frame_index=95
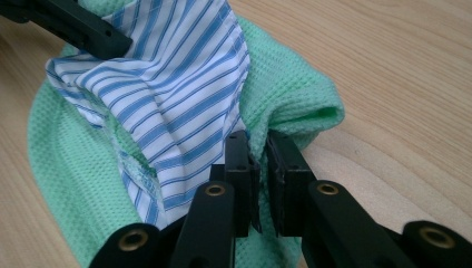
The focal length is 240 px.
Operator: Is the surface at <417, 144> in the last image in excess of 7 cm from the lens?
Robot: yes
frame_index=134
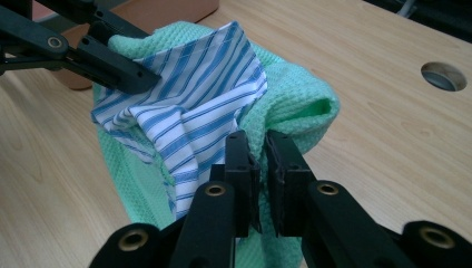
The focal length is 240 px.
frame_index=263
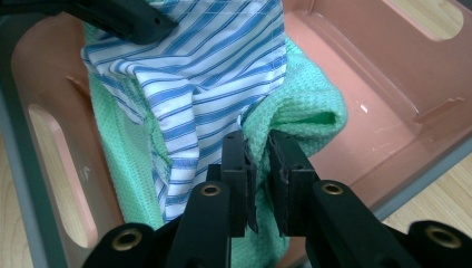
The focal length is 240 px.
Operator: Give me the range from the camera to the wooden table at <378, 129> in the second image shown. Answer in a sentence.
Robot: The distance from the camera to the wooden table at <378, 129> in the second image shown comes out to 25.3 cm.
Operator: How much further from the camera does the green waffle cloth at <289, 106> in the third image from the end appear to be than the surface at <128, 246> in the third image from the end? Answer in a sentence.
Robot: Along the viewing axis, the green waffle cloth at <289, 106> in the third image from the end lies beyond the surface at <128, 246> in the third image from the end by 4.2 cm.
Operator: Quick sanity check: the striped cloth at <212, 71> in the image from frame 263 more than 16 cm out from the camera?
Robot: no
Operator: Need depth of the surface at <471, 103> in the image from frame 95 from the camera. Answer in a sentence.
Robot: The camera sees the surface at <471, 103> in the image from frame 95 at a depth of 13.5 cm.
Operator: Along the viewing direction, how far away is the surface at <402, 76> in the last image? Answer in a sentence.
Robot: From where the picture was taken, the surface at <402, 76> in the last image is about 21.0 cm away.
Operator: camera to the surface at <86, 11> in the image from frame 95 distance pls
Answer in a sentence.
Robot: The camera sees the surface at <86, 11> in the image from frame 95 at a depth of 11.7 cm.
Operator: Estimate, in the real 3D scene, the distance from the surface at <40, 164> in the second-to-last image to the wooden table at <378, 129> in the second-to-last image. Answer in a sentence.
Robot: As the crow flies, the surface at <40, 164> in the second-to-last image to the wooden table at <378, 129> in the second-to-last image is 34.2 cm.
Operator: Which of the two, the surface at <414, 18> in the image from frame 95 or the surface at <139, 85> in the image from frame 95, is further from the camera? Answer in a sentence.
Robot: Depth comparison of the surface at <414, 18> in the image from frame 95 and the surface at <139, 85> in the image from frame 95: the farther is the surface at <414, 18> in the image from frame 95.
